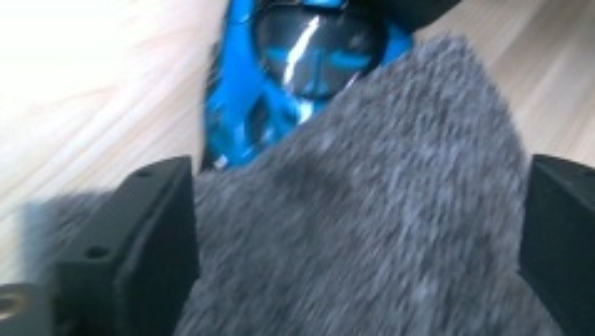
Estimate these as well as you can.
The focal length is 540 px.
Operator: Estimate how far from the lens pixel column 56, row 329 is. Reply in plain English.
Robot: Maybe 6.2 centimeters.
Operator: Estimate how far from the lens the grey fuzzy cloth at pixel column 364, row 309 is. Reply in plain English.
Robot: Maybe 14.9 centimeters.
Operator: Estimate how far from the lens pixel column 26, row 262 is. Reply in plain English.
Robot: Maybe 15.4 centimeters.
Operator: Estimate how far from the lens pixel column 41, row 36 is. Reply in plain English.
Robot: Maybe 20.3 centimeters.
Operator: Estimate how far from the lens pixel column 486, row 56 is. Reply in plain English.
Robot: Maybe 21.0 centimeters.
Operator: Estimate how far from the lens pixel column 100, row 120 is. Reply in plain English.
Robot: Maybe 18.4 centimeters.
